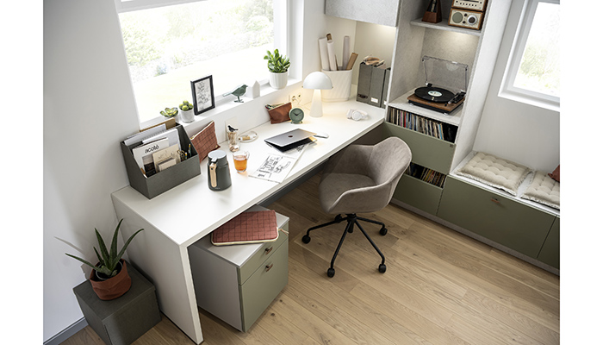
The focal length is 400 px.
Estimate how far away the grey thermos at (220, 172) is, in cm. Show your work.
Edge pixels: (218, 149), (219, 191)
True size across the view ≈ 22.0 cm
Size in the image = √((219 − 218)² + (191 − 149)²) = 42 px
Depth = focal length × true size ÷ size in the image = 400 × 22.0 ÷ 42 = 209.5 cm
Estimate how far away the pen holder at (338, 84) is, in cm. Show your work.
Edge pixels: (337, 70), (337, 102)
True size across the view ≈ 25.7 cm
Size in the image = 102 − 70 = 32 px
Depth = focal length × true size ÷ size in the image = 400 × 25.7 ÷ 32 = 321.2 cm
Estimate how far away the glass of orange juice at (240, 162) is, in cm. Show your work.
Edge pixels: (240, 151), (240, 173)
True size across the view ≈ 12.6 cm
Size in the image = 173 − 151 = 22 px
Depth = focal length × true size ÷ size in the image = 400 × 12.6 ÷ 22 = 229.1 cm
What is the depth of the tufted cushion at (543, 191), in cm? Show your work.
Edge pixels: (521, 195), (559, 208)
True size across the view ≈ 27.4 cm
Size in the image = √((559 − 521)² + (208 − 195)²) = 40 px
Depth = focal length × true size ÷ size in the image = 400 × 27.4 ÷ 40 = 274.0 cm
